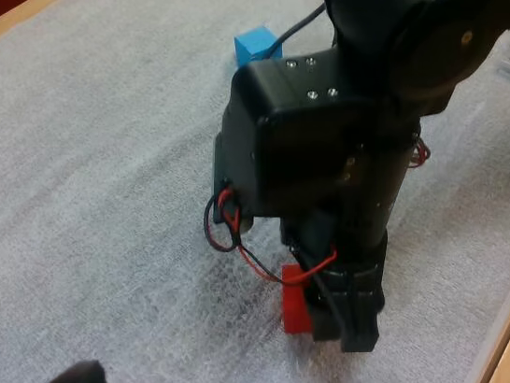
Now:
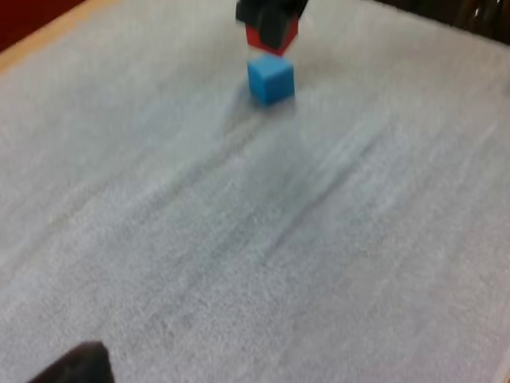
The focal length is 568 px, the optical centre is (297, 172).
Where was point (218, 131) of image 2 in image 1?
[204, 106]
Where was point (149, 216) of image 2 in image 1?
[134, 191]
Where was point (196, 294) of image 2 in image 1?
[181, 269]
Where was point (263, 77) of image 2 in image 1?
[251, 52]
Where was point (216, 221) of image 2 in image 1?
[202, 197]
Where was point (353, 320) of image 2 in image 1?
hidden
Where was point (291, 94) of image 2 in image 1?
hidden
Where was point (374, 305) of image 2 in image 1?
hidden
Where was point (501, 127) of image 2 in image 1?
[490, 106]
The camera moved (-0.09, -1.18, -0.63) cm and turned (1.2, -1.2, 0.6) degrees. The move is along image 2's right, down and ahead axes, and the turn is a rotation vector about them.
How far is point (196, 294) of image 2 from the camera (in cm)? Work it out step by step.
Match in image 1: (181, 269)
Lens distortion: small
With the camera's turn undone = (181, 269) rotated by (-1.2, 1.2, -0.6) degrees = (194, 282)
Disparity in y = 282 - 294 = -12 px
Pixels from centre = 282 - 172 = 110 px
Depth = (focal length * move down - pixels from centre * move ahead) / disparity = (568 * (-1.18) - 110 * (-0.63)) / (-12) = (-670.24 - (-69.3)) / (-12) = -600.94 / (-12) = 50.1 cm
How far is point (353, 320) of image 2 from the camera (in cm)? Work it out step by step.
Match in image 1: hidden, so can't triangulate
Depth by eye ~ 47.4 cm
